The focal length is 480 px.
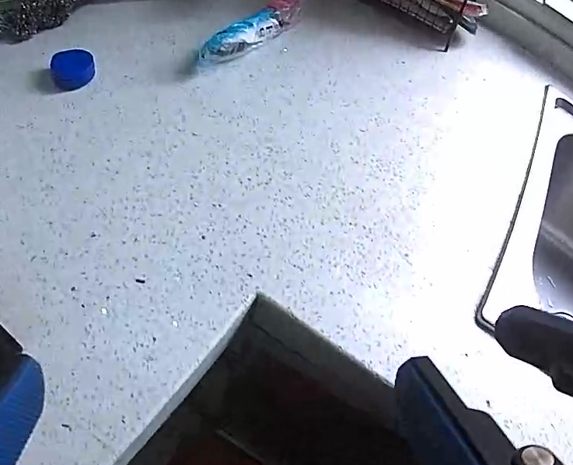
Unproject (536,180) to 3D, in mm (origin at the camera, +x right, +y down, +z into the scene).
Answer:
(266, -53, 451)

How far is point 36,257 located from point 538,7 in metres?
0.690

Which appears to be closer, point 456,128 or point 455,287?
point 455,287

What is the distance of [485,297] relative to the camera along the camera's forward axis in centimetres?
36.1

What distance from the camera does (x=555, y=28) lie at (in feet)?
1.844

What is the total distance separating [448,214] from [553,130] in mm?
251

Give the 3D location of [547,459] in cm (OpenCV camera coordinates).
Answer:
(5.1, 4.2, 7.4)

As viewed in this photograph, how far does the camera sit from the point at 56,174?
34.9 centimetres

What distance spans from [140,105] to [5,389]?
0.358m

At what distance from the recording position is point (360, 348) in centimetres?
32.1

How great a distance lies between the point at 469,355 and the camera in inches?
13.08

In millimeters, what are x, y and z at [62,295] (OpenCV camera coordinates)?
(-152, 44, 299)

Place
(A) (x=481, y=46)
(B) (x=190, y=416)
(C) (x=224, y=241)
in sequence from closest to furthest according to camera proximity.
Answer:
1. (C) (x=224, y=241)
2. (A) (x=481, y=46)
3. (B) (x=190, y=416)

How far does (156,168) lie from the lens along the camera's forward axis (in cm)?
36.9

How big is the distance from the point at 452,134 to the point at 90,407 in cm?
40.5

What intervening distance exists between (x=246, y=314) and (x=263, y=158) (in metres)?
0.135

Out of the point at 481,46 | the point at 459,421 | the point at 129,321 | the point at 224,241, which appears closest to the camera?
the point at 459,421

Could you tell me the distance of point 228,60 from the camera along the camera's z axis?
17.98 inches

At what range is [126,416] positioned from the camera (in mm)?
266

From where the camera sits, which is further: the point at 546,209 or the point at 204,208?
the point at 546,209

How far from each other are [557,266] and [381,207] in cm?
19.0

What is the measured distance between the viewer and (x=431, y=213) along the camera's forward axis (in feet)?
1.301

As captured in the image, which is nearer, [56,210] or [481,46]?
[56,210]
